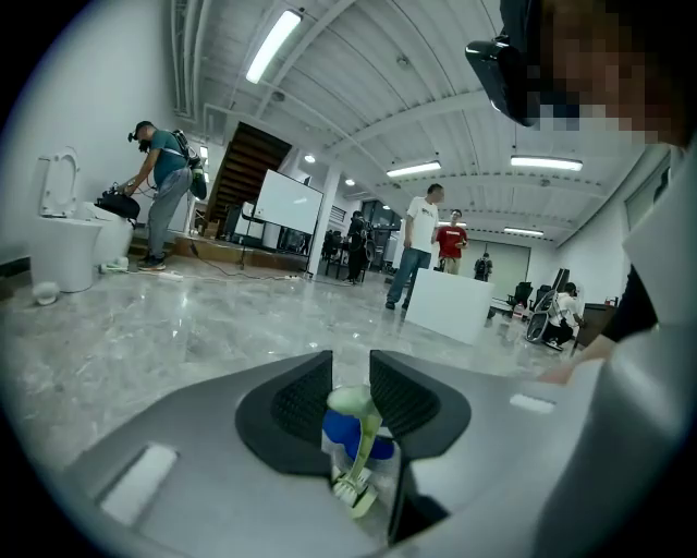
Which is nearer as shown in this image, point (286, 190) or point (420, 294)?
point (420, 294)

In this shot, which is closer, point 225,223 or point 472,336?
point 472,336

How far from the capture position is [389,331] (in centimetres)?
121.3

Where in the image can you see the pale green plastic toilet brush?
(365, 438)

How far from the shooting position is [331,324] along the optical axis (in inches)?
44.08

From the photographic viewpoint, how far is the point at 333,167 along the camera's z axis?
3286 mm

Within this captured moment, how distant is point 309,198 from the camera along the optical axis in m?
2.865

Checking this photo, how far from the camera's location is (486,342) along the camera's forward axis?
127.6 centimetres

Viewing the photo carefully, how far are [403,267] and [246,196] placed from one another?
443.4 centimetres

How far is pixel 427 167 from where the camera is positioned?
2.546m

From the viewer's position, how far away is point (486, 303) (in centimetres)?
113.1

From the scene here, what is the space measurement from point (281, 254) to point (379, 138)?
287.9 cm

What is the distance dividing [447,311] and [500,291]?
5255 millimetres

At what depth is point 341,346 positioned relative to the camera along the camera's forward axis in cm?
85.8

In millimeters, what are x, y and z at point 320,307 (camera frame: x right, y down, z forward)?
(-266, 306, 1421)

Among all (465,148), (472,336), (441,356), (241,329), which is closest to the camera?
(241,329)

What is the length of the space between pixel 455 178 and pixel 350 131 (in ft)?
7.855

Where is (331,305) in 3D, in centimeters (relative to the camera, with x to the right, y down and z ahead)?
(-18.5, 31.3, 155.8)
